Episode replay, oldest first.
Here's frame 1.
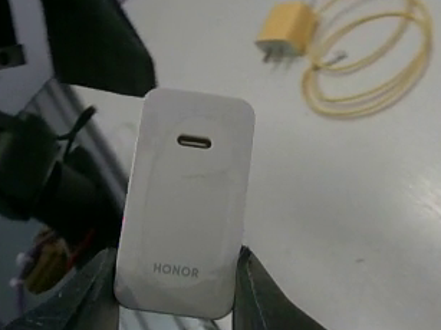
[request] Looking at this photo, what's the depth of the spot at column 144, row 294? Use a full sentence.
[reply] The spot at column 144, row 294 lies at roughly 13.0 centimeters from the camera.
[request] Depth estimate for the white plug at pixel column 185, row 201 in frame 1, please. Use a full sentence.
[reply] The estimated depth of the white plug at pixel column 185, row 201 in frame 1 from the camera is 13.6 centimeters.
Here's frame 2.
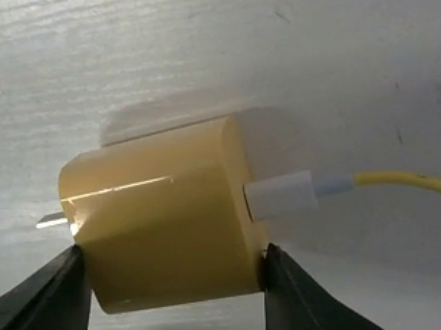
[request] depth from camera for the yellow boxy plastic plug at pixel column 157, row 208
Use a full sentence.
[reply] As far as I can tell, the yellow boxy plastic plug at pixel column 157, row 208 is 13.1 centimeters from the camera.
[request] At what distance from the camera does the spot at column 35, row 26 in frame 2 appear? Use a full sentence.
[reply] The depth of the spot at column 35, row 26 in frame 2 is 14.9 centimeters.
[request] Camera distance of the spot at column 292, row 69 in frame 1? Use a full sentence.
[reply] The depth of the spot at column 292, row 69 in frame 1 is 52.4 centimeters.
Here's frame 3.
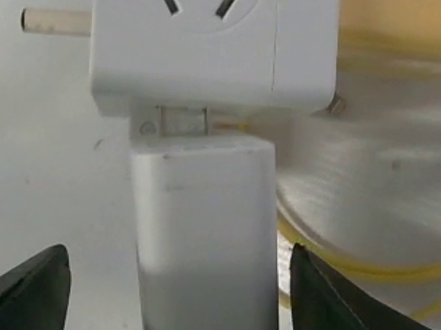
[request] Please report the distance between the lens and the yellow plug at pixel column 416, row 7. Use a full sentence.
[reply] The camera's distance to the yellow plug at pixel column 416, row 7 comes out to 15.1 centimeters.
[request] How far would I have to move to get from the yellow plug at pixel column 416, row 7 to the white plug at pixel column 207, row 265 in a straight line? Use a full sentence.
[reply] distance from the yellow plug at pixel column 416, row 7 to the white plug at pixel column 207, row 265 is roughly 8.7 centimeters
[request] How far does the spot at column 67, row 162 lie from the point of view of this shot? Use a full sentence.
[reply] The spot at column 67, row 162 appears at a camera distance of 29.5 centimeters.
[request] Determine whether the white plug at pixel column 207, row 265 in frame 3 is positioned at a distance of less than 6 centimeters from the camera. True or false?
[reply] false
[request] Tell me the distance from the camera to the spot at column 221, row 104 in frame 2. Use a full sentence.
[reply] Seen from the camera, the spot at column 221, row 104 in frame 2 lies at a depth of 14.8 centimeters.
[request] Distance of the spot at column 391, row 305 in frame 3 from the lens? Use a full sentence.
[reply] The distance between the lens and the spot at column 391, row 305 in frame 3 is 19.3 centimeters.
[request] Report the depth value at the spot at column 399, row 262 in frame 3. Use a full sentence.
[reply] Relative to the camera, the spot at column 399, row 262 in frame 3 sits at a depth of 19.3 centimeters.
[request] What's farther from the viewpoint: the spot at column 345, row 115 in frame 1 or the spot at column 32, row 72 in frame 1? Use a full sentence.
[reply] Between the spot at column 345, row 115 in frame 1 and the spot at column 32, row 72 in frame 1, the object deeper in the scene is the spot at column 32, row 72 in frame 1.
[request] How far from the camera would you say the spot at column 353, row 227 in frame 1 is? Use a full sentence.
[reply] The spot at column 353, row 227 in frame 1 is at a depth of 40.5 centimeters.
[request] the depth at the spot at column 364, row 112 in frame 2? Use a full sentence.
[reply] Looking through the camera, the spot at column 364, row 112 in frame 2 is about 14.3 centimeters away.
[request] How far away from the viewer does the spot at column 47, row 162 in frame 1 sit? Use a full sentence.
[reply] The spot at column 47, row 162 in frame 1 has a depth from the camera of 50.8 centimeters.
